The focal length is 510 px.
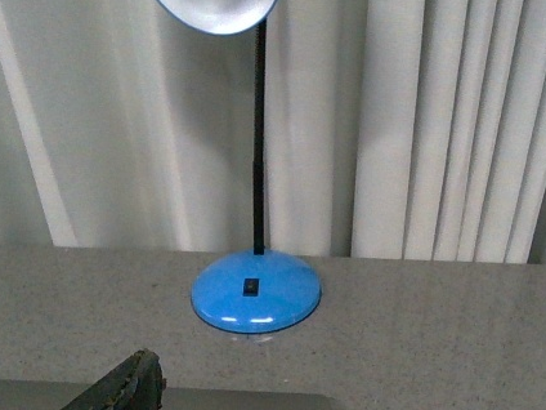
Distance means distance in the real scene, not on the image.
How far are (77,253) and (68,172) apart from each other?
0.106m

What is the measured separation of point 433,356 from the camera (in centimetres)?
46.4

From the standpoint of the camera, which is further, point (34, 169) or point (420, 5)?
point (34, 169)

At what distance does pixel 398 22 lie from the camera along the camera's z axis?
0.491m

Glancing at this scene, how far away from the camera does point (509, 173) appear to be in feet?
1.812

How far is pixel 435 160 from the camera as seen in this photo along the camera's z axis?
21.79 inches

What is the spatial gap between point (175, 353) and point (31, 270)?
0.836ft

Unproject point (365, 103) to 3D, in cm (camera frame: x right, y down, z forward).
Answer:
(10.0, -10.8, 55.6)

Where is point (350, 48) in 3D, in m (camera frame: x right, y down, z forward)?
(0.084, -0.165, 0.555)

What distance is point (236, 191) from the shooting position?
0.660 meters

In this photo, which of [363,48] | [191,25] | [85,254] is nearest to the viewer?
[191,25]

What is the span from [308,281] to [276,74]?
22.1cm

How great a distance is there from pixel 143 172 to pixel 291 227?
0.670 feet

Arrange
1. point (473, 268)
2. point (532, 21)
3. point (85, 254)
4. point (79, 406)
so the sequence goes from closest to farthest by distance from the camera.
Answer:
1. point (79, 406)
2. point (532, 21)
3. point (473, 268)
4. point (85, 254)

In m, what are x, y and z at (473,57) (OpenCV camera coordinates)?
(0.194, -0.143, 0.495)

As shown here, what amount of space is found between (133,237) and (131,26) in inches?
10.69

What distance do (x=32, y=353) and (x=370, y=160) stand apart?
1.300 feet

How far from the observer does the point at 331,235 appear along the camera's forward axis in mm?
652

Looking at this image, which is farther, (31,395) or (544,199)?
(544,199)

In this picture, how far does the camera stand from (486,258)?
0.613 m

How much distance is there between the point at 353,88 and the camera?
0.574 meters

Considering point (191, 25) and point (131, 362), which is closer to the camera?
point (131, 362)

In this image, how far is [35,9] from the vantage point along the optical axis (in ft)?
1.809
